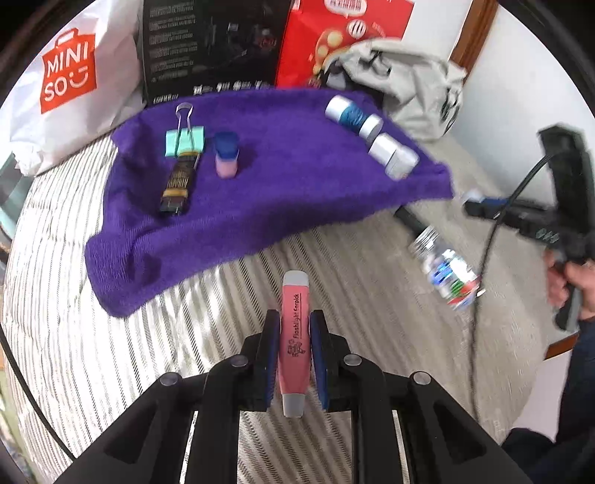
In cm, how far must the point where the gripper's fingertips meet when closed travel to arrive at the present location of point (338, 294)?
4.7

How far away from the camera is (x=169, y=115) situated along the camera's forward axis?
20.3 cm

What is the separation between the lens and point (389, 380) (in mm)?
69

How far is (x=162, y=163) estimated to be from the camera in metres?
0.189

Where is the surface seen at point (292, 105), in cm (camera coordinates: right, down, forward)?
(-0.3, -21.4, 26.8)

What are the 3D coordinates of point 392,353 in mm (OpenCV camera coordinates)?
(73, 70, 147)

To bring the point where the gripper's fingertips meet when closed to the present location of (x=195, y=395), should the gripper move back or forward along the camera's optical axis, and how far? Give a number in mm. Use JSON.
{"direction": "back", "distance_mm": 67}

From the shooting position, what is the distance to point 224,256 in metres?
0.152

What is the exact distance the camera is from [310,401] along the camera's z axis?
0.124 meters

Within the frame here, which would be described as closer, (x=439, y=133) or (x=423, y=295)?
(x=423, y=295)

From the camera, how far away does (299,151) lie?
9.06 inches

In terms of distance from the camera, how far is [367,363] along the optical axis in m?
0.073

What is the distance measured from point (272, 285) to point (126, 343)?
11.4 centimetres

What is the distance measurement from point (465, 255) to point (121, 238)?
1.053ft

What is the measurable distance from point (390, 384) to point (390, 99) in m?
0.407

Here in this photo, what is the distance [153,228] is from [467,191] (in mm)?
429

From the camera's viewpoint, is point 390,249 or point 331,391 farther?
point 390,249

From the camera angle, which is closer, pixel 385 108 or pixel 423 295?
pixel 423 295

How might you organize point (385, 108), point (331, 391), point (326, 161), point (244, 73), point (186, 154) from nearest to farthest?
1. point (331, 391)
2. point (186, 154)
3. point (326, 161)
4. point (244, 73)
5. point (385, 108)

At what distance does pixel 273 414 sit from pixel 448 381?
0.146 metres

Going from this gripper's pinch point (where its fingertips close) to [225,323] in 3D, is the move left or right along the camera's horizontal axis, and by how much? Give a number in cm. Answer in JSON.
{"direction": "left", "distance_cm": 4.4}

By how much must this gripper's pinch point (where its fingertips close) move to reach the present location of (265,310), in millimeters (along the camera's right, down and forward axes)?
(-19, 0, 18)

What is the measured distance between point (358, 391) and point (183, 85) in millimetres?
398

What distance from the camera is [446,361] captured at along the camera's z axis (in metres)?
0.149

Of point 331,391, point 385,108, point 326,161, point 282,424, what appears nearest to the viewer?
point 331,391

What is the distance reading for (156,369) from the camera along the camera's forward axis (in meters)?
0.115

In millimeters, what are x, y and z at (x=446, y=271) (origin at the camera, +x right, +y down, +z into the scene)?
(129, 11, 163)
